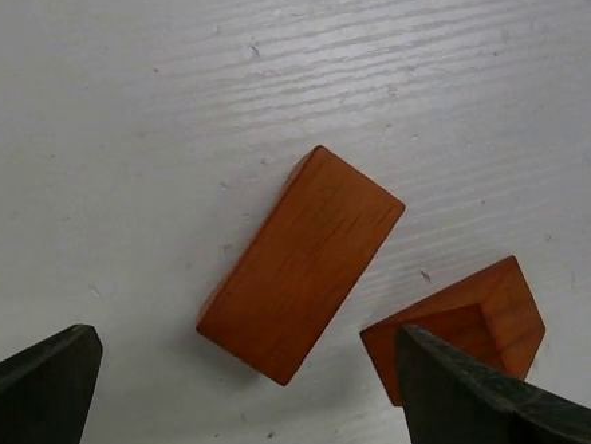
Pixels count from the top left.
Please say if the block near 333,217 is on the left or right of the tool.
Answer:
Right
